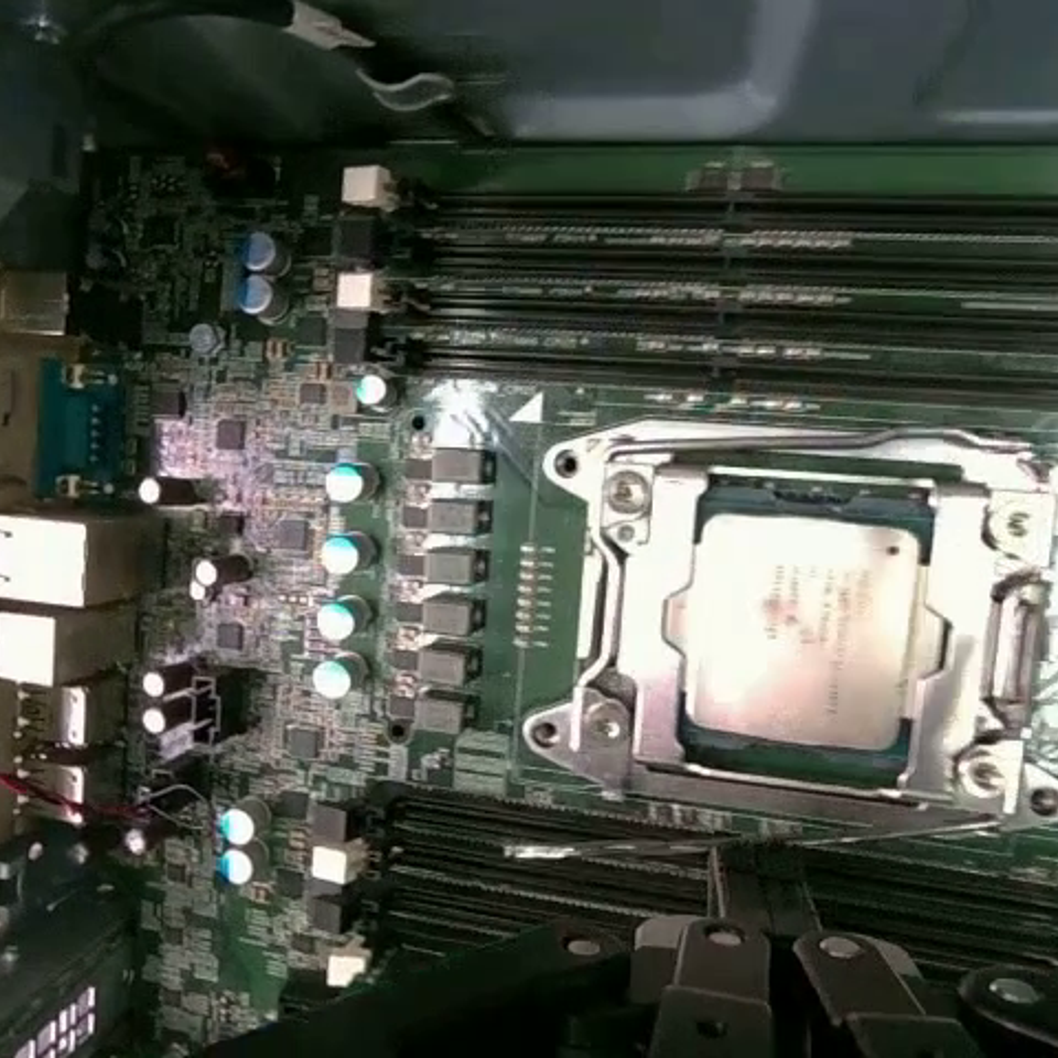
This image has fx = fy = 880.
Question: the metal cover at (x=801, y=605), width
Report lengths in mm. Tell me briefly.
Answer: Roughly 39 millimetres.

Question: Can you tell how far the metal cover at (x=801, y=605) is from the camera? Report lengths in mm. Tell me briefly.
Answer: Around 161 millimetres.

